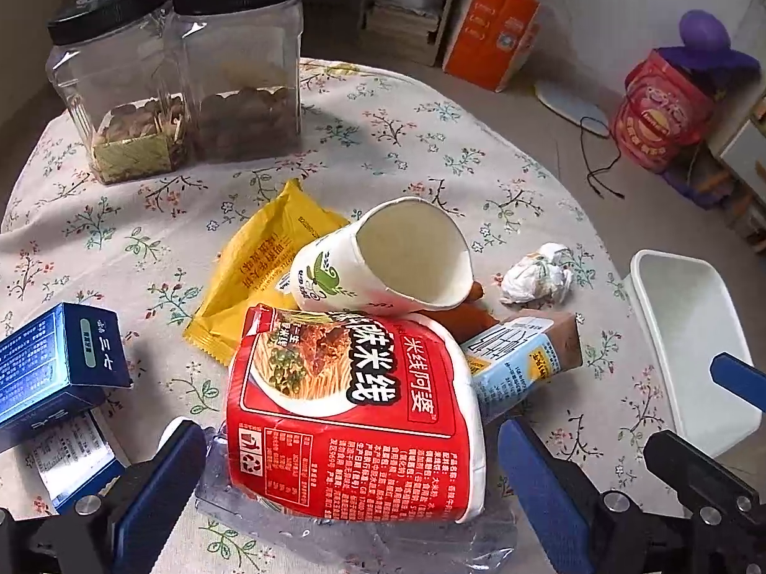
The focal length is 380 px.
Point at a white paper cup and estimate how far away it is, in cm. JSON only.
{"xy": [391, 258], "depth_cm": 16.4}
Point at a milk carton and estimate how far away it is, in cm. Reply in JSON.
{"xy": [528, 357], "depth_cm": 17.9}
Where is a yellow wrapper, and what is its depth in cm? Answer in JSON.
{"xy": [261, 264], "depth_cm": 23.3}
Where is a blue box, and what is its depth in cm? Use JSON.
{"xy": [38, 375], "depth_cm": 14.7}
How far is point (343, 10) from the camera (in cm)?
103.9
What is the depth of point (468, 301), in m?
0.241
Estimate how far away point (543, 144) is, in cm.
79.8
